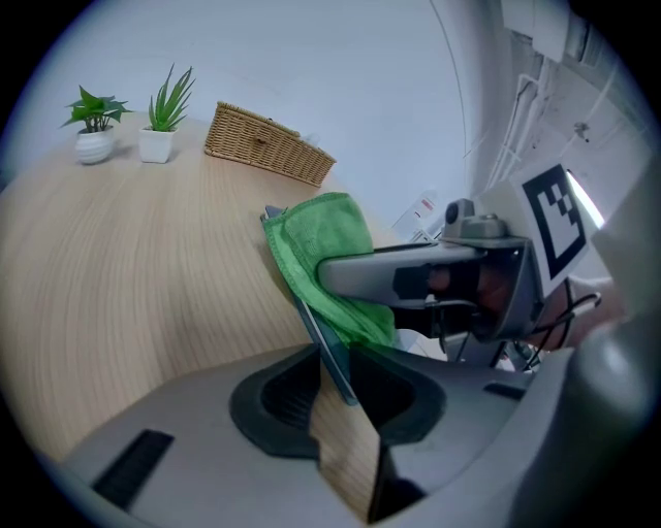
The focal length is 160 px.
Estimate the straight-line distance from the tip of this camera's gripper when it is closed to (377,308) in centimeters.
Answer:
3.6

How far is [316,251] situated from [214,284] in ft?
0.262

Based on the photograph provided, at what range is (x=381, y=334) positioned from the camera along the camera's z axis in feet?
0.389

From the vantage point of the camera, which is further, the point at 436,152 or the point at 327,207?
the point at 436,152

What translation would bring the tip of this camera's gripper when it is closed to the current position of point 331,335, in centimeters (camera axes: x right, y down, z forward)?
(-0.9, 0.4, 0.8)

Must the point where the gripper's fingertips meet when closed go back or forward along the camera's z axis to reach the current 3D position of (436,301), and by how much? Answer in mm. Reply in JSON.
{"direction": "back", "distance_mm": 33}

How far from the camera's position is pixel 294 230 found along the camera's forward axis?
112 millimetres

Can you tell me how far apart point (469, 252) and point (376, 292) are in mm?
57

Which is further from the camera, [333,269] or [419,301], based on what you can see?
[333,269]

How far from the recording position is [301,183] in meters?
0.360

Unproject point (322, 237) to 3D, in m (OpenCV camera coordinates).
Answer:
(-0.007, -0.019, 0.112)

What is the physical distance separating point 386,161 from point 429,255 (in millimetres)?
1395

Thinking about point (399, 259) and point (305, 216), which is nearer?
point (399, 259)

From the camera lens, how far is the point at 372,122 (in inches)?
30.54

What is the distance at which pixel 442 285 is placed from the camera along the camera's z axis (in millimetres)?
73

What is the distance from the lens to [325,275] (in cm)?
11.1

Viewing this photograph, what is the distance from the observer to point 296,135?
27.0cm

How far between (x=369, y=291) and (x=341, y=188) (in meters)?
0.625

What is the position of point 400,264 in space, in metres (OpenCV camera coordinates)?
(0.037, 0.000, 0.080)

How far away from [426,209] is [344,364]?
2.357 m

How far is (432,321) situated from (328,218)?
0.120 m

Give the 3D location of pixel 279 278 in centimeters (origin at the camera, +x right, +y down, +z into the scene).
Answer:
(-4.8, 1.4, 13.7)

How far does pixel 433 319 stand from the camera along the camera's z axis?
0.113 meters

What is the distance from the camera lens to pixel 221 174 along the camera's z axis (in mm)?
190

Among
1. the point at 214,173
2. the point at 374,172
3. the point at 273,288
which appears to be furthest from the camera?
the point at 374,172

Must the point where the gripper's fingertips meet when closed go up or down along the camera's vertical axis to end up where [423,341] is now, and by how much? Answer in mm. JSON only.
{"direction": "down", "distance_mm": 65}

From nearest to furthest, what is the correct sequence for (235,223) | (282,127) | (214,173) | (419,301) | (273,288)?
(419,301) < (273,288) < (235,223) < (214,173) < (282,127)
